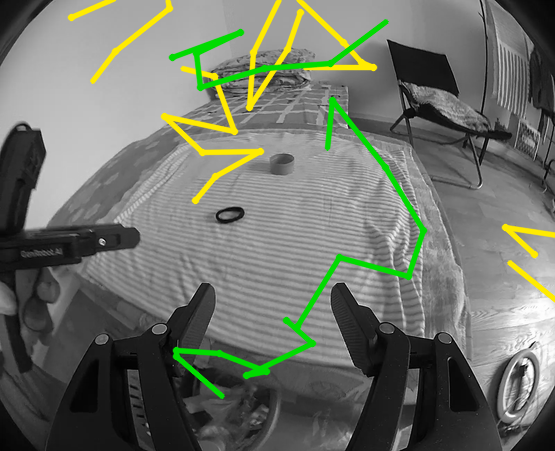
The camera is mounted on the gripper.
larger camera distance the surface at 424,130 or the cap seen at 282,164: The surface at 424,130.
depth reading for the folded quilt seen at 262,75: 116 centimetres.
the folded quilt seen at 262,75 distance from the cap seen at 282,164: 123 centimetres.
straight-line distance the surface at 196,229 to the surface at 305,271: 17 centimetres.
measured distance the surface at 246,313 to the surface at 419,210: 31 centimetres.
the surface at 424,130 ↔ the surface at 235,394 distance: 205 centimetres.
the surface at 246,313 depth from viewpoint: 21 centimetres.
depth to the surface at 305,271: 24 centimetres.
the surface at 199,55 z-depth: 107 centimetres.
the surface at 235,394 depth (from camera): 32 centimetres.
